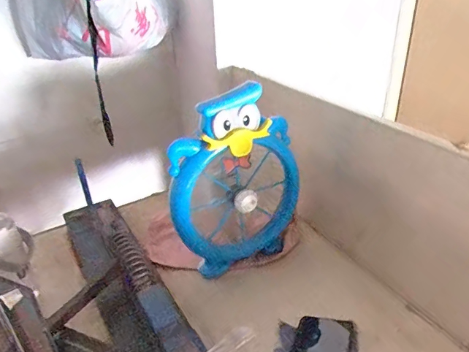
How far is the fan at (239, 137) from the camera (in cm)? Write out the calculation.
Endpoints: (224, 92), (224, 273)
Physical size ≈ 29.9 cm
Size in the image = 273 - 92 = 181 px
Focal length ≈ 410 px
Depth = focal length · physical size / size in the image = 410 · 29.9 / 181 = 67.7 cm
